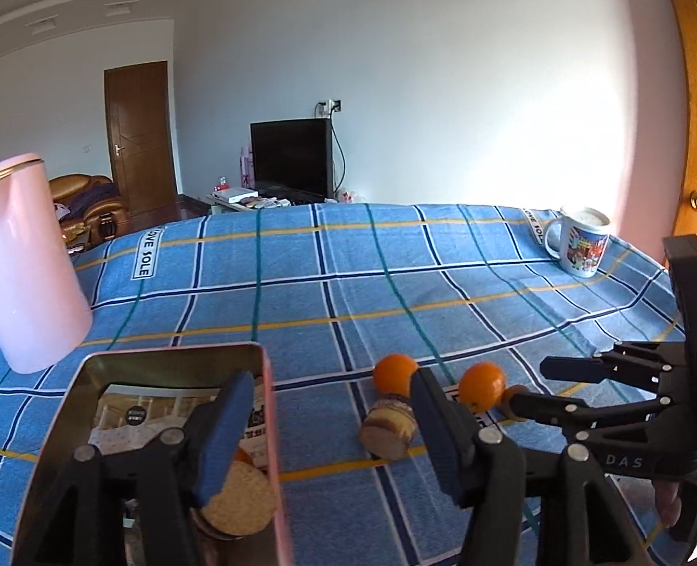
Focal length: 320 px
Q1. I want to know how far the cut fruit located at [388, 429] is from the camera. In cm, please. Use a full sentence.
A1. In this image, the depth of the cut fruit located at [388, 429] is roughly 16.7 cm.

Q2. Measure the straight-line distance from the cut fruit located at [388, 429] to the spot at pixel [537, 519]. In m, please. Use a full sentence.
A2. The distance separating the cut fruit located at [388, 429] and the spot at pixel [537, 519] is roughly 0.117 m.

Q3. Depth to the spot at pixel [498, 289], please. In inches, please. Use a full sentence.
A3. The spot at pixel [498, 289] appears at a camera distance of 14.5 in.

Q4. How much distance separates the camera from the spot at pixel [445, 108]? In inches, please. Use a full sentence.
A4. Relative to the camera, the spot at pixel [445, 108] sits at a depth of 46.9 in.

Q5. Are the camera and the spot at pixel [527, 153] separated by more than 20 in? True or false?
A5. True

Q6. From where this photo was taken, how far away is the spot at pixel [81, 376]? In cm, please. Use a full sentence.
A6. From the lens, the spot at pixel [81, 376] is about 16.4 cm away.

